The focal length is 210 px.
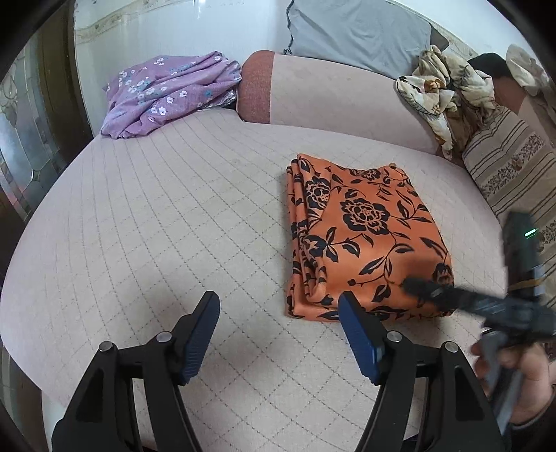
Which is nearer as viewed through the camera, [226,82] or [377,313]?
[377,313]

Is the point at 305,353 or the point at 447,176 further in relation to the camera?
the point at 447,176

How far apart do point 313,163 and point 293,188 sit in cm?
5.7

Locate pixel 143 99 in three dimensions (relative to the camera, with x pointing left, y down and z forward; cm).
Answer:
(37.8, -38.9, 41.8)

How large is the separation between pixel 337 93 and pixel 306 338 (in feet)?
2.057

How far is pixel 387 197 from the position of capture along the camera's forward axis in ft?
0.993

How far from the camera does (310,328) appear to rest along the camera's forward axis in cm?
21.1

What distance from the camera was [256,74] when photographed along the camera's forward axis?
490mm

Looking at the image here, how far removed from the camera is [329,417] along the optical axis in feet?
0.491

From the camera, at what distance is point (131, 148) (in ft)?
1.358

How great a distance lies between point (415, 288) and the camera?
147 millimetres

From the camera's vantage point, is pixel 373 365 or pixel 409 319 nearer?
pixel 373 365

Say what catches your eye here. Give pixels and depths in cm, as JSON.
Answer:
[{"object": "quilted bed", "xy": [173, 215], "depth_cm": 29.2}]

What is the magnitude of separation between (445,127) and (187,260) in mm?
873

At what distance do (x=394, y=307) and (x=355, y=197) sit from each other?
16.2 cm

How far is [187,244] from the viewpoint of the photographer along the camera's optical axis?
0.869ft

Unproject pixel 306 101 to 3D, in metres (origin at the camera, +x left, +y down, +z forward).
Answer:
(-0.083, -0.393, 0.520)

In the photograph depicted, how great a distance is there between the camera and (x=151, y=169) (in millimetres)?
364
